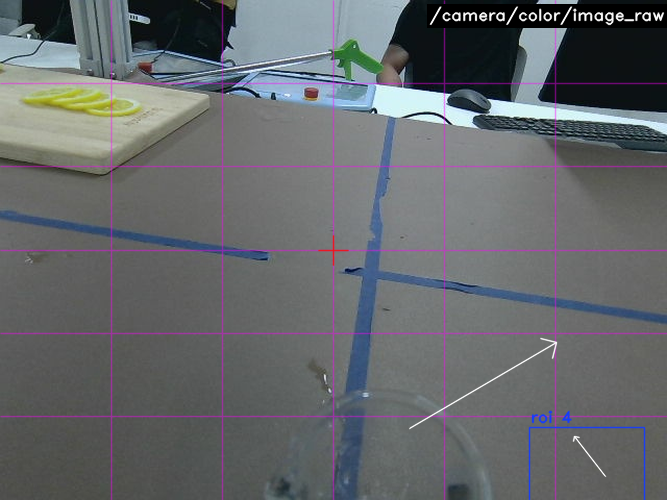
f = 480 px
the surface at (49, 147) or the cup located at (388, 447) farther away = The surface at (49, 147)
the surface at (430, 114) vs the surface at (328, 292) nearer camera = The surface at (328, 292)
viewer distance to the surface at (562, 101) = 697 millimeters
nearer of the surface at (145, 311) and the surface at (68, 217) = The surface at (145, 311)
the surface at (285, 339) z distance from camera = 265 millimeters
